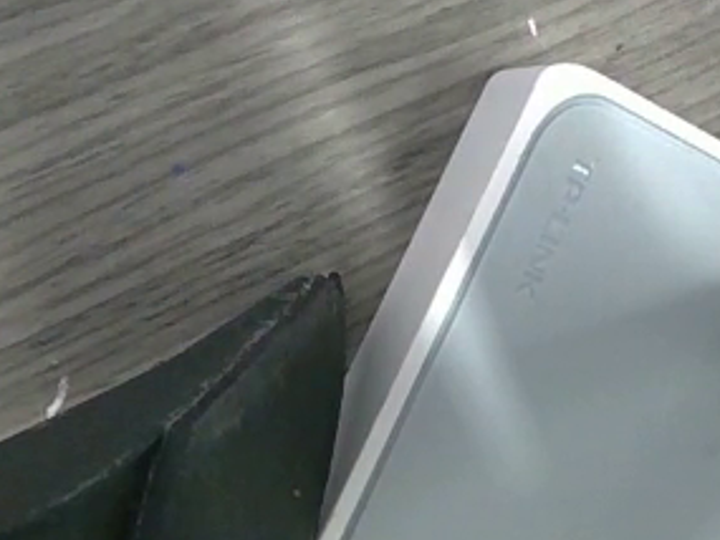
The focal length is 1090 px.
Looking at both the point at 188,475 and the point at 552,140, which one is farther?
the point at 552,140

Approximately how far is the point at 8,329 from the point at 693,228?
0.291ft

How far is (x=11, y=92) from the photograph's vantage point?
14.5cm

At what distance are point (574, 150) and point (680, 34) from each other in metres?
0.039

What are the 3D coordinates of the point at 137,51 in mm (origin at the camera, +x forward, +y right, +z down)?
(147, -28, -29)

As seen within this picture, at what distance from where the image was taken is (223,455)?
10.3 cm

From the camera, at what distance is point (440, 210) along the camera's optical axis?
0.147m

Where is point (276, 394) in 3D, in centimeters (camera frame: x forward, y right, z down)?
(12.0, -0.8, 1.3)

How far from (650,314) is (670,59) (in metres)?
0.044

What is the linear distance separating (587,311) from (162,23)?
0.218 ft

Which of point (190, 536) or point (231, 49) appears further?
point (231, 49)

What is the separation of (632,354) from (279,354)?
48mm

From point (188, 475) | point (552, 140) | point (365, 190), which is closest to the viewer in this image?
point (188, 475)

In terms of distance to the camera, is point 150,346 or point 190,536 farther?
point 150,346

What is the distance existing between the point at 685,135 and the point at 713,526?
0.054 meters

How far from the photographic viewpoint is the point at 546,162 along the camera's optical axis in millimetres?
135

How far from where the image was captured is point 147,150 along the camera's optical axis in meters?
0.149

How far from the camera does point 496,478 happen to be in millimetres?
139

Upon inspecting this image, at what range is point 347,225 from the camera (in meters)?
0.155

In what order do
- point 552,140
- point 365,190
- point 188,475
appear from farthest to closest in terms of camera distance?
point 365,190
point 552,140
point 188,475

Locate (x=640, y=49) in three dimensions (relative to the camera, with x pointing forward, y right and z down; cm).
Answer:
(16.0, 4.2, -3.3)

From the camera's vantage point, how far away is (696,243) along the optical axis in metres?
0.140

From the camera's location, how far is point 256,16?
0.149m
